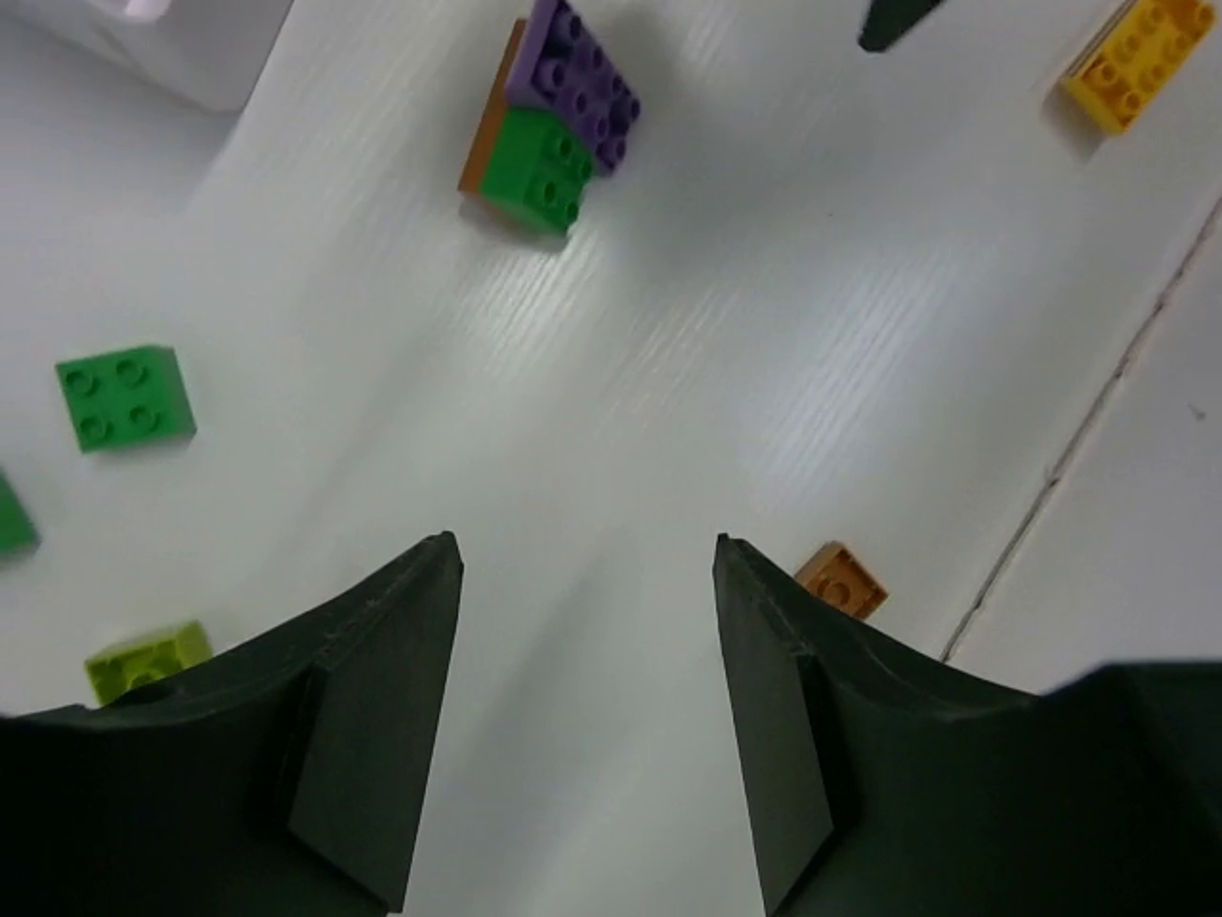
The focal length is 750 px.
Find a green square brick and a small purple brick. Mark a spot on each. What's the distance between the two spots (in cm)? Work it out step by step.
Green square brick: pixel (125, 396), depth ≈ 25.3 cm
Small purple brick: pixel (562, 75), depth ≈ 24.1 cm
Difference across the image ≈ 18.2 cm
Depth difference = 25.3 - 24.1 = 1.2 cm
Distance = √(difference across the image² + depth difference²) = √(18.2² + 1.2²) = 18.2 cm
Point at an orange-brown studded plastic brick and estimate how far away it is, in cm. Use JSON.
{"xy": [833, 574], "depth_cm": 31.1}
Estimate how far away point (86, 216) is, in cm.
26.3
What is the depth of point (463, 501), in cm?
29.1
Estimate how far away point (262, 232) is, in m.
0.273
